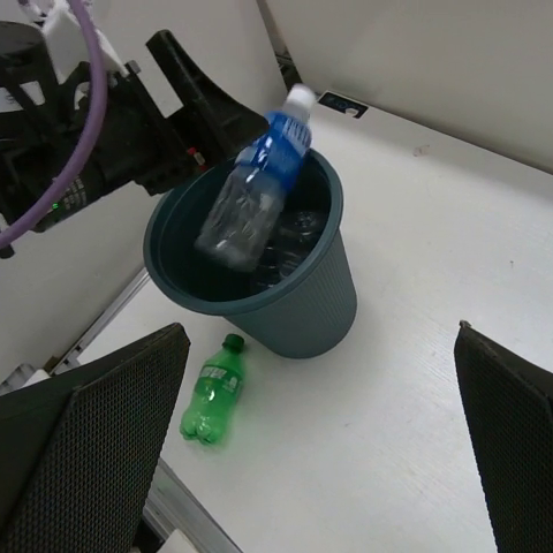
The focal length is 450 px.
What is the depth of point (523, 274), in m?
0.644
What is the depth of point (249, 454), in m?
0.622
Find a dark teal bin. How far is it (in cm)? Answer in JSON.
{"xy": [300, 317], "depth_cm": 52.3}
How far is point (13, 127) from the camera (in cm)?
25.9
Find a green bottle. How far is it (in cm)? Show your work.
Pixel: (205, 419)
Endpoints: (199, 439), (234, 335)
Span in the image = √((234 - 199)² + (439 - 335)²) = 110 px
Actual span ≈ 15.8 cm
Distance from the camera = focal length × actual span / span in the image = 450 × 15.8 / 110 = 64.6 cm
